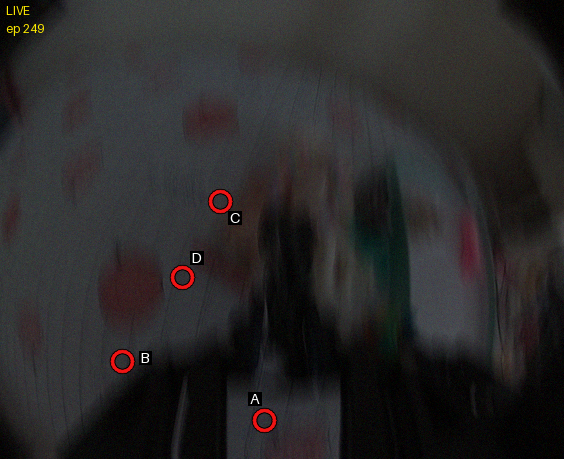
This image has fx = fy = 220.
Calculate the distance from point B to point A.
Approx. 131mm.
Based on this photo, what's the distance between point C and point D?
Approx. 77mm.
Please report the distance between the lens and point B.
Approx. 127mm.
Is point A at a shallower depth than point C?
Yes.
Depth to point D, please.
Approx. 165mm.
